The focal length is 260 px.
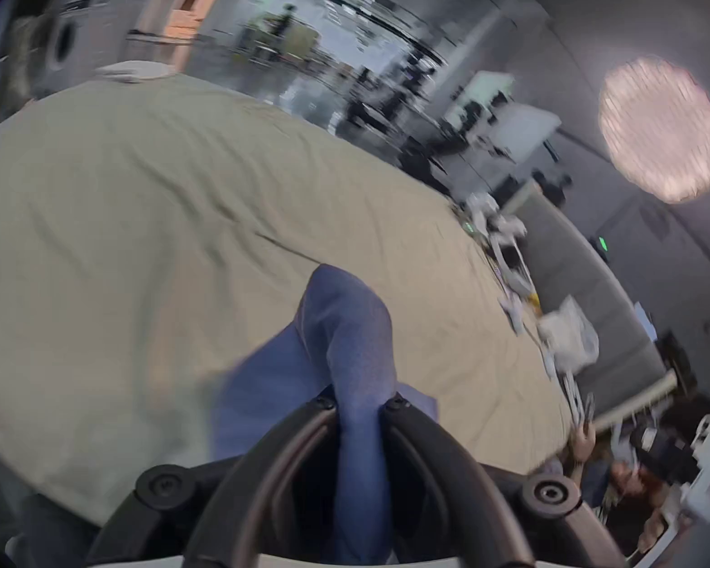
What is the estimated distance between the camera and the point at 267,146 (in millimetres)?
549

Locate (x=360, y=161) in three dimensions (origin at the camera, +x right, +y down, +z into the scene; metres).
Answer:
(0.017, -0.423, 0.824)

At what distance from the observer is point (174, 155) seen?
0.356 m

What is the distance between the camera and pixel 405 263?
0.529m

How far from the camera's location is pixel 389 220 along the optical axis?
2.045 ft

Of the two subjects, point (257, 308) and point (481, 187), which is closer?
point (257, 308)

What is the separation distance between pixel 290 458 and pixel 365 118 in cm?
407.1

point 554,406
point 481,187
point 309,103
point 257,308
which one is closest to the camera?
point 257,308

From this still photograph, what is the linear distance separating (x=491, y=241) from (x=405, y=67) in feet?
11.862

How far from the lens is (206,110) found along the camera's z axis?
1.728ft

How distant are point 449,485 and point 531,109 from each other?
12.426ft

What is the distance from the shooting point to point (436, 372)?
372 mm

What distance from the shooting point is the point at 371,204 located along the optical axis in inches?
24.77

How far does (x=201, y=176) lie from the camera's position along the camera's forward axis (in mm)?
363

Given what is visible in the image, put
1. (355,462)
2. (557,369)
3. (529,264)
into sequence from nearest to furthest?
(355,462) → (557,369) → (529,264)

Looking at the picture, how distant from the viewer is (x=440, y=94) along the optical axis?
438.2cm

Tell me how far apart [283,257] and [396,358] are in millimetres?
216

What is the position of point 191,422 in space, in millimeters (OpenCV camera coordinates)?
(-144, 122, 175)

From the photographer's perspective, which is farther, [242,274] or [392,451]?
[242,274]

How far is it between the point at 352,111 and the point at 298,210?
376.8 cm

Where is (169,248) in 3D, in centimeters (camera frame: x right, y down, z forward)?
(-22.9, -4.3, 26.1)

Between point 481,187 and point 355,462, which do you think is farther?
point 481,187

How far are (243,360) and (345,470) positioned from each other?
19.4 cm
